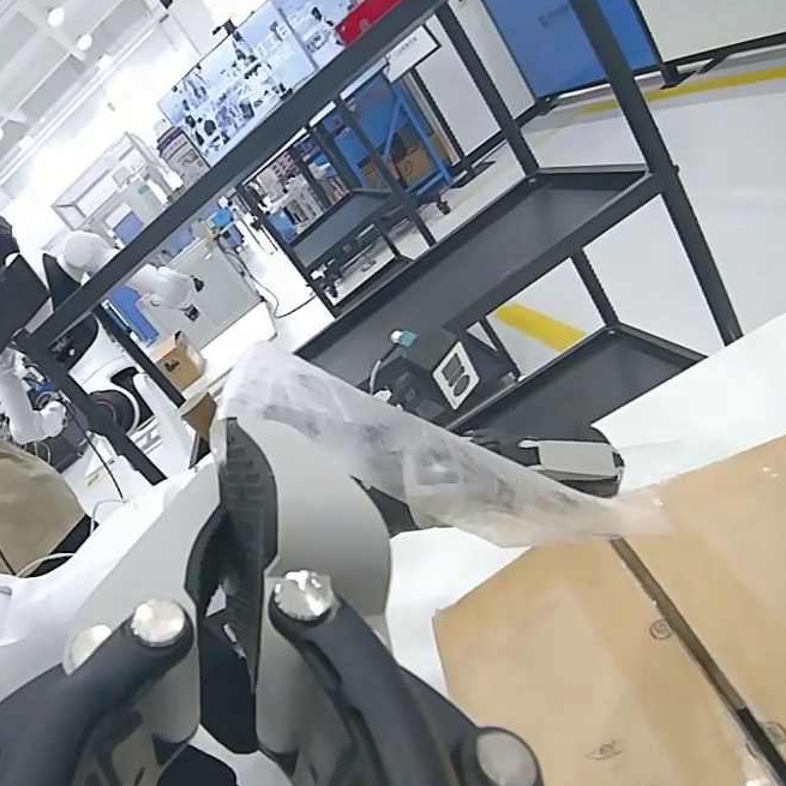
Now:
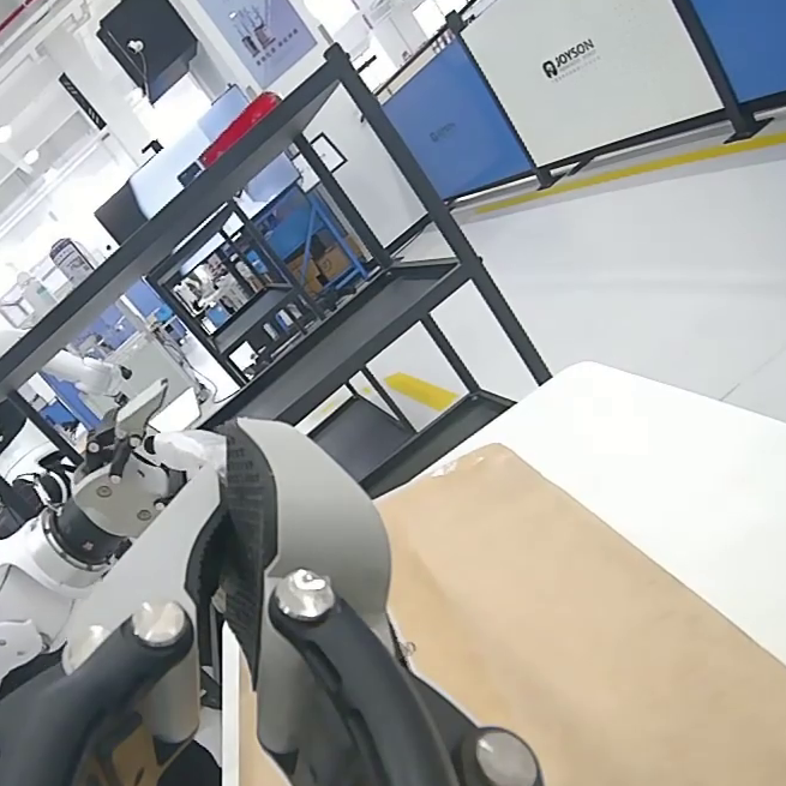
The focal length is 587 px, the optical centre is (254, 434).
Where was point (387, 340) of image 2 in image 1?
[550, 262]
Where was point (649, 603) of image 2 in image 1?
out of view
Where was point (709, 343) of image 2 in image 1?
out of view
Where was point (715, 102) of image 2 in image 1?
out of view
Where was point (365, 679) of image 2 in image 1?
on the gripper
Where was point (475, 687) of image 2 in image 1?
out of view
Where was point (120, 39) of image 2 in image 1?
out of view
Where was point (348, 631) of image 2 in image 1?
on the gripper
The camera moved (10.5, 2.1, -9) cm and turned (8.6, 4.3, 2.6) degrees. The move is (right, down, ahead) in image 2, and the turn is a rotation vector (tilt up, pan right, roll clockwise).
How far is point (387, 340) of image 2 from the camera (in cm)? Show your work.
Match in image 1: (550, 262)
Lens distortion: small
Without the rotation = (550, 262) rotated by (-8.6, -4.3, -2.6) degrees = (483, 347)
Disparity in x = 483 - 387 = 96 px
Pixels from centre = 483 - 254 = 229 px
Depth = (focal length · move right - pixels from centre · move ahead) / disparity = (587 · 10.5 - 229 · (-9)) / 96 = (6163.5 - (-2061)) / 96 = 8224.5 / 96 = 85.7 cm
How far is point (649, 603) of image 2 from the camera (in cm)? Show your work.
Match in image 1: out of view, so can't triangulate
Depth by eye ≈ 24.9 cm
